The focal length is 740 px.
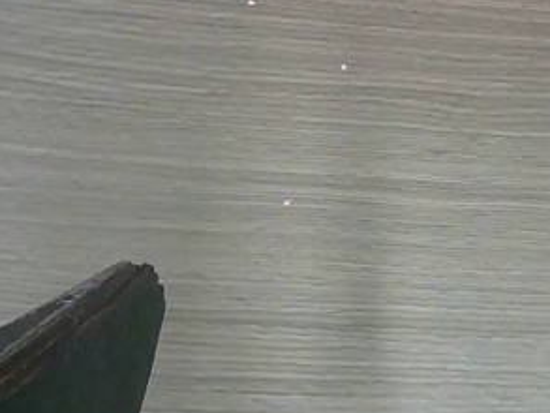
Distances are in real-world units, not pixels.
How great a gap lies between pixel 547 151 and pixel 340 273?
0.390 ft

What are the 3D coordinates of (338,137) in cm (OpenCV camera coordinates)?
(3.1, -3.3, 35.3)

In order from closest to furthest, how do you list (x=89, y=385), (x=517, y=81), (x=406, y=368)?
(x=89, y=385) < (x=406, y=368) < (x=517, y=81)

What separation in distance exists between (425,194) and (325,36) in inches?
3.62

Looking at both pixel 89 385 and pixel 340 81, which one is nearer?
pixel 89 385

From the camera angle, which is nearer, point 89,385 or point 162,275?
point 89,385

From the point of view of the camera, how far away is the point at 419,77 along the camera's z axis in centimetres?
35.8

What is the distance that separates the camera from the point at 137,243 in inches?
13.62

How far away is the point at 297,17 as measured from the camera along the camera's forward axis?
1.194 ft

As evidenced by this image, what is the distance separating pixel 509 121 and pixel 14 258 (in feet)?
0.783

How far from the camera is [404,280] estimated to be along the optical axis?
340 mm

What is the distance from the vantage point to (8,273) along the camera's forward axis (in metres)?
0.345

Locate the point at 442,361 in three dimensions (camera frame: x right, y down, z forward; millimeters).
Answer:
(77, 71, 333)

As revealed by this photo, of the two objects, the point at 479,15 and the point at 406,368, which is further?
the point at 479,15

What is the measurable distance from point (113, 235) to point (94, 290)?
220 millimetres

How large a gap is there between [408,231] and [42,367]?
259 mm

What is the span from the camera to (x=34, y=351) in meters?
0.103

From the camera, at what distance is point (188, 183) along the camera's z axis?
35.0 centimetres

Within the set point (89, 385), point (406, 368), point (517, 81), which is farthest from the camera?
point (517, 81)

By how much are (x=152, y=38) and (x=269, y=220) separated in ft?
0.342

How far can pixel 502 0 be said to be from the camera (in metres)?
0.364

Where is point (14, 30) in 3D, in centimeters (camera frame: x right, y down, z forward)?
(-12.1, -8.2, 36.5)

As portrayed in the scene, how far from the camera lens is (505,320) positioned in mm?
336
